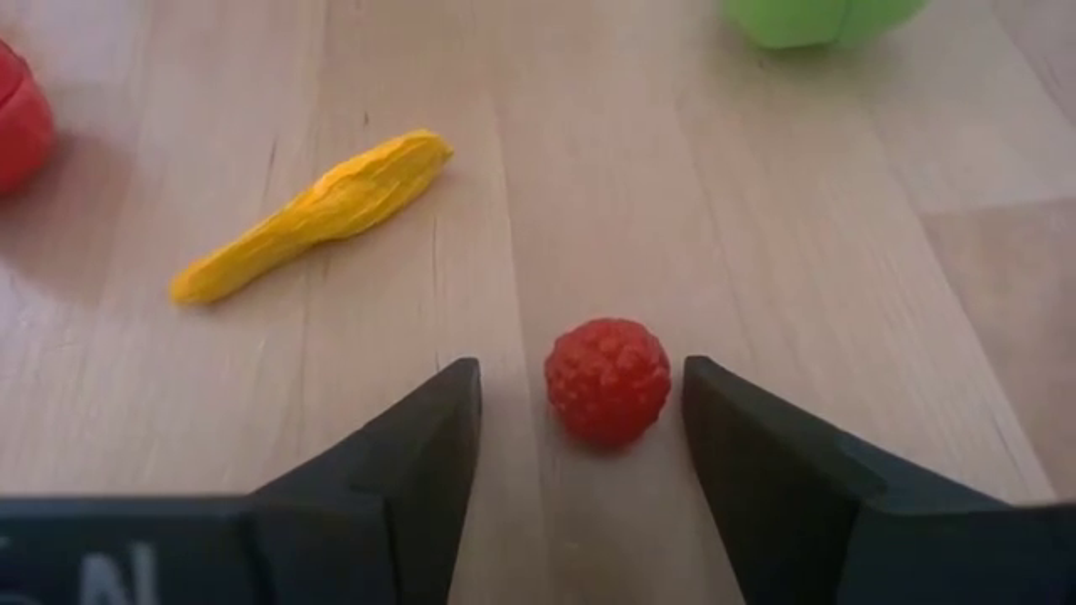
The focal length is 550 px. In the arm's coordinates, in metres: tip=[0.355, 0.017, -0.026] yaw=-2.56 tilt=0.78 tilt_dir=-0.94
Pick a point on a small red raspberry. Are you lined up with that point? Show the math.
Small red raspberry: at (607, 378)
Where the gripper would land if it went straight down: (589, 390)
Offset right in the picture ~ 0.002 m
Offset up in the picture ~ 0.000 m
Picture right, in the arm's axes = (cos(yaw), sin(yaw)) = (cos(-2.56), sin(-2.56)) = (-0.836, -0.549)
Picture up, in the arm's axes = (-sin(yaw), cos(yaw)) = (0.549, -0.836)
Move = offset right * picture right + offset up * picture up = 0.002 * (-0.836, -0.549) + 0.000 * (0.549, -0.836) = (-0.002, -0.001) m
Goal = tip + move = (0.355, 0.017) + (-0.002, -0.001) = (0.353, 0.016) m
Distance to move = sqrt((-0.002)**2 + (-0.001)**2) = 0.002 m
Lined up (within 0.02 m)? 0.002 < 0.02, so yes
